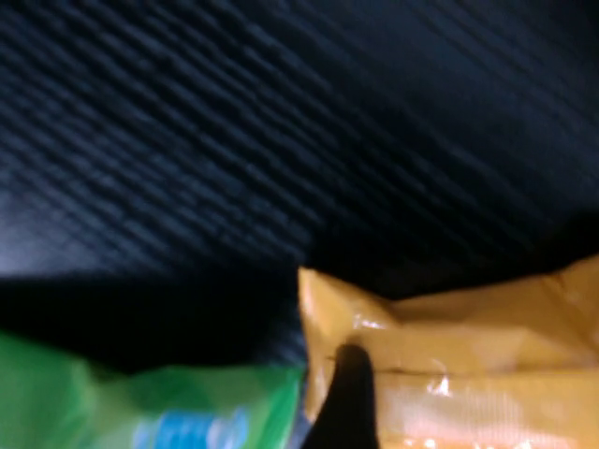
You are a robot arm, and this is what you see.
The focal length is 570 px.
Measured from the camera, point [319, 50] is 12.7 centimeters away.
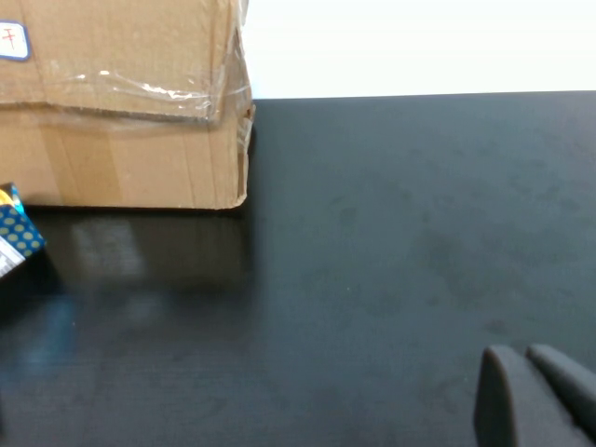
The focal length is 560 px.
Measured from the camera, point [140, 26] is 36.6 centimeters away.
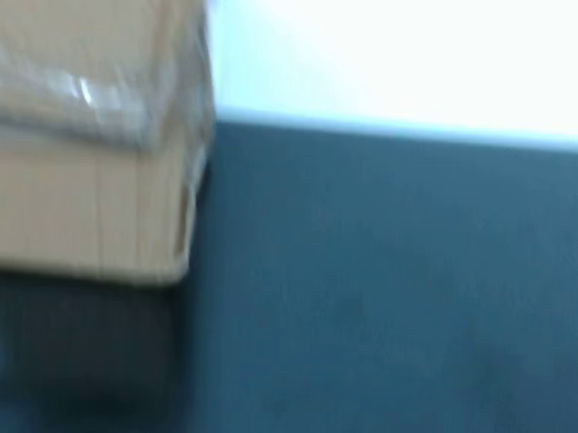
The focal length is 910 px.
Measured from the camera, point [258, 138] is 60.9 centimeters away.
